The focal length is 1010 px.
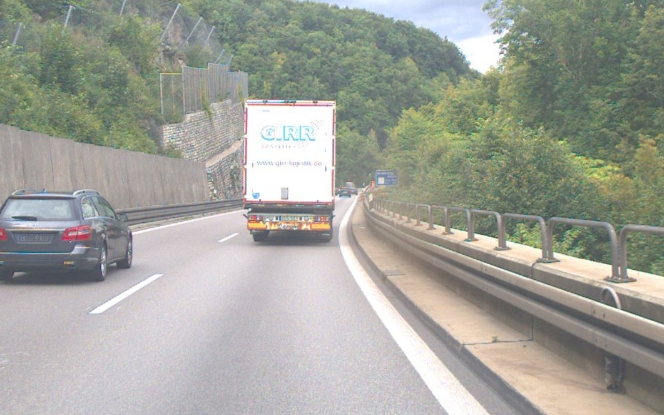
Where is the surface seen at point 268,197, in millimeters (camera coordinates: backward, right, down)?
(-27356, -1736, -261)

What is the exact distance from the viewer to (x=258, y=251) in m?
26.1

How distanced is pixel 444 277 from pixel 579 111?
47.5 meters

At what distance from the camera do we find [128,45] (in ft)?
217

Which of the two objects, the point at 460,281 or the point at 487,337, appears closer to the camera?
the point at 487,337

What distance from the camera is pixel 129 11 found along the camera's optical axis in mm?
66813

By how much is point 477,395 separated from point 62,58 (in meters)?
45.7

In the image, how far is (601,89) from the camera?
56856mm

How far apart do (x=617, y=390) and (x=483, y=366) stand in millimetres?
1826

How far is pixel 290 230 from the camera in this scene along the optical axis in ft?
90.6

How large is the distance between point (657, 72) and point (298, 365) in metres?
45.9

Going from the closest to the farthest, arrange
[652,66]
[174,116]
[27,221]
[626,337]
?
[626,337] → [27,221] → [652,66] → [174,116]

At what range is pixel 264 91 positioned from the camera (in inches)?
1071

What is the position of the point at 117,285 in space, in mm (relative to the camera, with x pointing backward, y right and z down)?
(-16367, -3510, 1213)

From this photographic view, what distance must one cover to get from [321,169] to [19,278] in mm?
13318

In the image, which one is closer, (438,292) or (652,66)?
(438,292)

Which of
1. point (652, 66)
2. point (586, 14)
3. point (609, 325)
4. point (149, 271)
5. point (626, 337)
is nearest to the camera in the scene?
point (626, 337)

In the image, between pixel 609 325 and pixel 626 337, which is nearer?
pixel 626 337

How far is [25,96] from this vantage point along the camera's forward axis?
4158 centimetres

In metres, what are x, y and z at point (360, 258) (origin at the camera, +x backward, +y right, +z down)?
(-23.77, 0.67, 1.13)

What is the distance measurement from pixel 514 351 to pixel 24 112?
31087 mm

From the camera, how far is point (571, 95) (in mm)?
67589

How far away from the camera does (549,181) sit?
3777cm
